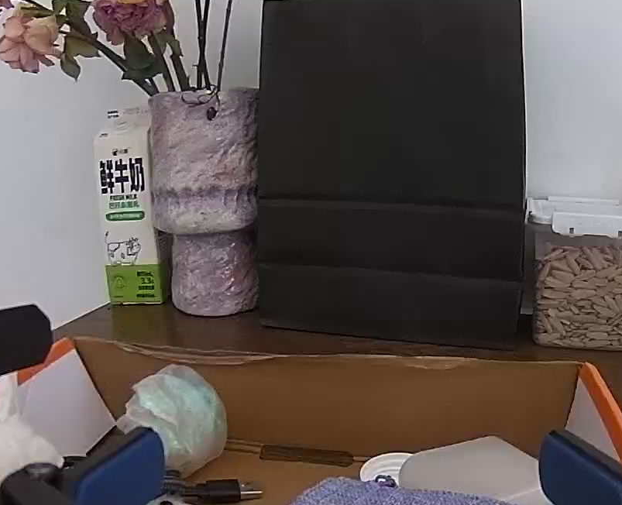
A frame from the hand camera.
[request] Pixel <282, 151> vs pixel <546, 396>: is the first one farther from the camera?
[reply] yes
[request] Pixel <328, 405> vs pixel <182, 223>: is the first one farther from the camera?
[reply] no
[request] Pixel <596, 184> vs pixel <373, 417>: is the first one farther from the camera?
[reply] yes
[request] please estimate depth for pixel <577, 128>
Give it in inches.
[reply] 21.1
